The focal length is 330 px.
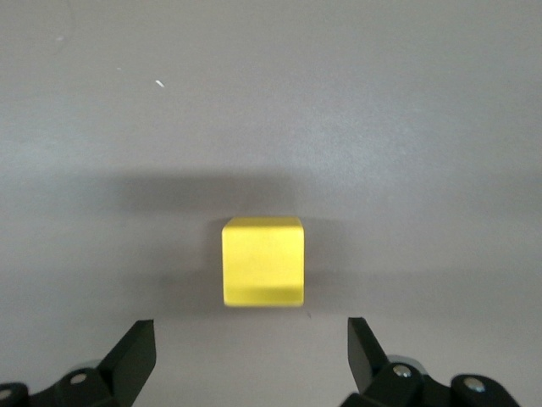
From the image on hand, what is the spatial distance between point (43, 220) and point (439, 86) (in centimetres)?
30.9

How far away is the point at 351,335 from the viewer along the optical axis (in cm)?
13.9

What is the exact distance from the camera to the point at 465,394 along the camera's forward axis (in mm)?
92

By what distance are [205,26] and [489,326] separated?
0.306 meters

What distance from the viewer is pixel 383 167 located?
238 mm

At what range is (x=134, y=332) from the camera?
134 millimetres

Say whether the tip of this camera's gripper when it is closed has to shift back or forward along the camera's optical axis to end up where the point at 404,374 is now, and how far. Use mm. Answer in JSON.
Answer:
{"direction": "back", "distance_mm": 62}

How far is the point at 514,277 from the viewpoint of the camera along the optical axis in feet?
0.800

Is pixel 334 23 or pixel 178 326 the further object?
pixel 178 326

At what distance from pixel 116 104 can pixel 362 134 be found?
18.0 cm

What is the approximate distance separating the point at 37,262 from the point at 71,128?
10.7cm

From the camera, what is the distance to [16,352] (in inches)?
10.17

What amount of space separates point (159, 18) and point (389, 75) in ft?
0.551

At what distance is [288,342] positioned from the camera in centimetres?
25.3

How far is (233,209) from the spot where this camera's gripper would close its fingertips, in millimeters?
100

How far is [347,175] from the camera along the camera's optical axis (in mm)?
239

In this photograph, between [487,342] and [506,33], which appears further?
[487,342]

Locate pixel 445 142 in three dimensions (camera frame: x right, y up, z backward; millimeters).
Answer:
(124, 45, -235)

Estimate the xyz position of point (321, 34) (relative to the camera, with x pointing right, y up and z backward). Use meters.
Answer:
(0.034, 0.120, -0.230)

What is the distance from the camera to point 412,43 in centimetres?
22.9

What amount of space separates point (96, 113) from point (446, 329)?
309mm

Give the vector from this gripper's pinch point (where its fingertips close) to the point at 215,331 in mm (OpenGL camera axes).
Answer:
(-34, -39, -89)

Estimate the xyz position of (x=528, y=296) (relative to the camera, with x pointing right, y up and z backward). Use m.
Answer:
(0.192, -0.069, -0.245)

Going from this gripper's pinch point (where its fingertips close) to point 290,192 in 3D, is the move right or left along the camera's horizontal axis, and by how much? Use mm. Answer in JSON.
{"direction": "right", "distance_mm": 23}
